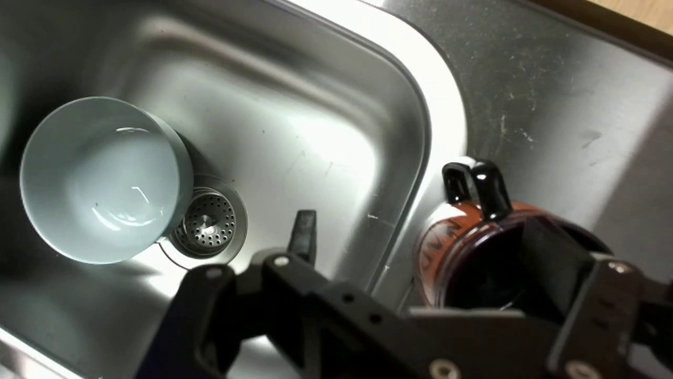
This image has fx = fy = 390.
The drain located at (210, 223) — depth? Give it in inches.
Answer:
It's 18.7 inches away.
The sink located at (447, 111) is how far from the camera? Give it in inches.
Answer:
Roughly 11.1 inches from the viewpoint.
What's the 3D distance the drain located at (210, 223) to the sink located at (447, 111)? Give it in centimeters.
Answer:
Close to 32.1 centimeters.
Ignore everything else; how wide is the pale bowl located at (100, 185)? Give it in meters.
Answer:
Around 0.180 meters across.
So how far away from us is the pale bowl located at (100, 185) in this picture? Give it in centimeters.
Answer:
It's about 47.8 centimeters away.
